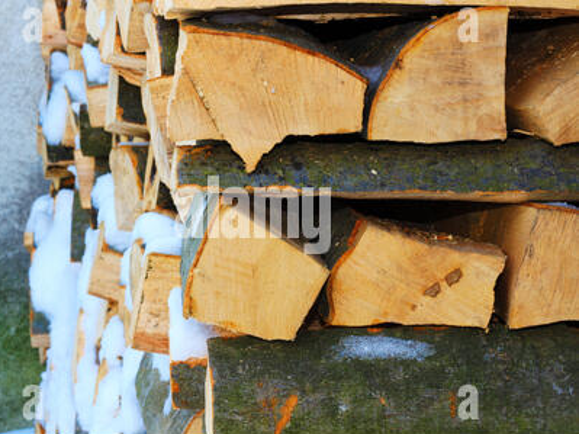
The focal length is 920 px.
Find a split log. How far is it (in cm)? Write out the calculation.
Pixel: (272, 86)
Edges: (177, 54), (362, 113)
Apparent size = sqrt((362 - 177)**2 + (113 - 54)**2) = 194 px
Real size ~ 15.0 cm
Distance = focal length * real size / apparent size = 920 * 15.0 / 194 = 71.1 cm
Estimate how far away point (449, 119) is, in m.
0.74
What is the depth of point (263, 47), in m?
0.70
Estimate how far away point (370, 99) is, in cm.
73.7
